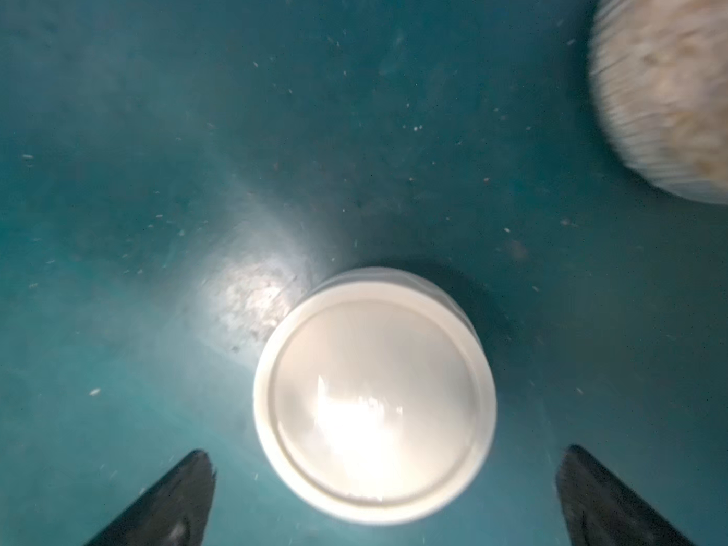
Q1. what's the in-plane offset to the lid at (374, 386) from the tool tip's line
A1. left by 0.002 m, up by 0.007 m

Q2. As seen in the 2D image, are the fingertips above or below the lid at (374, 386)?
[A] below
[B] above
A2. A

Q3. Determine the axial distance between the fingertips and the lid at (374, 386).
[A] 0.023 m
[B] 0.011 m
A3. A

